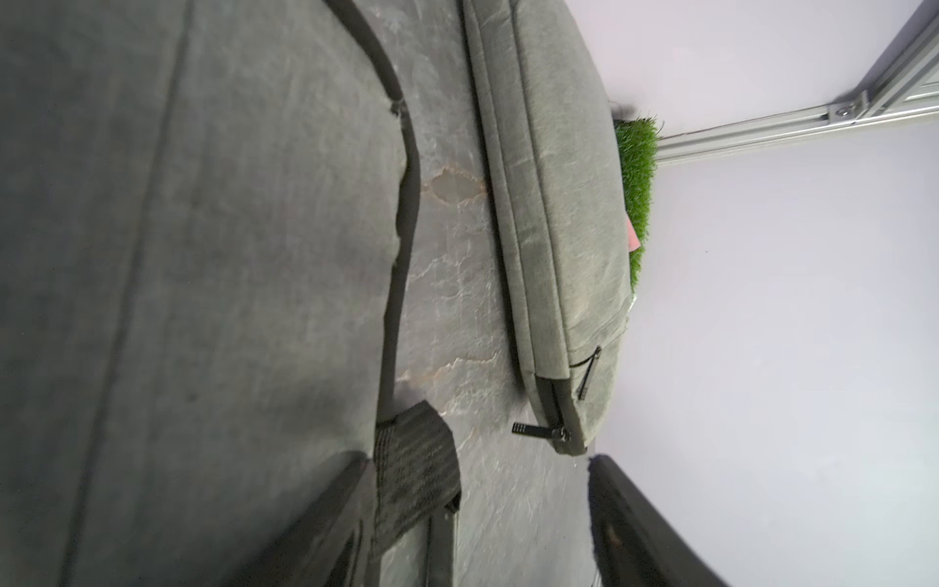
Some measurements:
In the wrist camera view, aligning the jaws with the grey fabric located at (539, 88) takes a move of 3.5 centimetres right and 9.8 centimetres up.
The forward distance from the fingertips along the tool axis to the grey fabric located at (539, 88) is 14.0 centimetres.
